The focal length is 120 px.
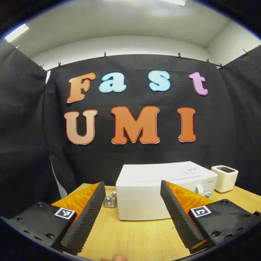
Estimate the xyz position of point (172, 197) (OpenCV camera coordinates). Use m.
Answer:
(0.043, 0.076, 0.094)

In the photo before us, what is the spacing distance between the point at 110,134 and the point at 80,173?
19.14 inches

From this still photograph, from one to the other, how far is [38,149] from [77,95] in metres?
0.661

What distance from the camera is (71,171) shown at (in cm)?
95.5

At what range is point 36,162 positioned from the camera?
0.722m

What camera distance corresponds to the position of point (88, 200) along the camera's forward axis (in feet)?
0.283

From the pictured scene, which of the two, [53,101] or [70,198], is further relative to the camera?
[53,101]

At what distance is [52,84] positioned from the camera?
0.974 meters

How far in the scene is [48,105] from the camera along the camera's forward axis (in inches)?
36.78

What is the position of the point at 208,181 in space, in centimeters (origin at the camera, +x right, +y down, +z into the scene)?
(28.7, 21.0, 31.4)

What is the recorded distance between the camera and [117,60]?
0.976m

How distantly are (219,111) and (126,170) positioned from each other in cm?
103.5

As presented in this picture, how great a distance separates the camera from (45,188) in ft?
2.415

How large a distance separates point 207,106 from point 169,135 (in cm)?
50.3

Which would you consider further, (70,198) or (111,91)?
(111,91)

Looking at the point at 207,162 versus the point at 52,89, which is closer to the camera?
the point at 207,162

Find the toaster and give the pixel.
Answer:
(225,178)

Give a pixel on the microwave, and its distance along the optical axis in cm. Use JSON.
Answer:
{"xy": [151, 192], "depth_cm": 34.5}

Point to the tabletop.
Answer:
(133, 235)

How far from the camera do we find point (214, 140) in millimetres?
836
